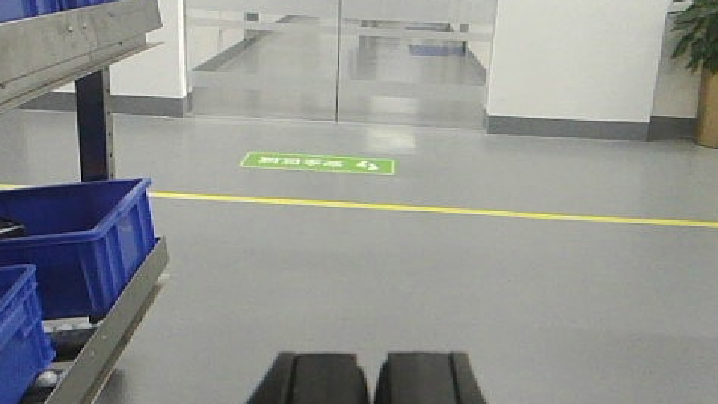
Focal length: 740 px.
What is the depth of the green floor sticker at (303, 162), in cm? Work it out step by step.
Actual size ≈ 74.9 cm
Edges: (245, 159), (394, 167)
Size in pixels = √((394 − 245)² + (167 − 159)²) = 149 px
Depth = focal length × actual size ÷ size in pixels = 740 × 74.9 ÷ 149 = 372.0 cm
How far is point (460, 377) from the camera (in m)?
0.12
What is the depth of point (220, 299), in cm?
223.2
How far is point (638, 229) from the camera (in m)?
2.97
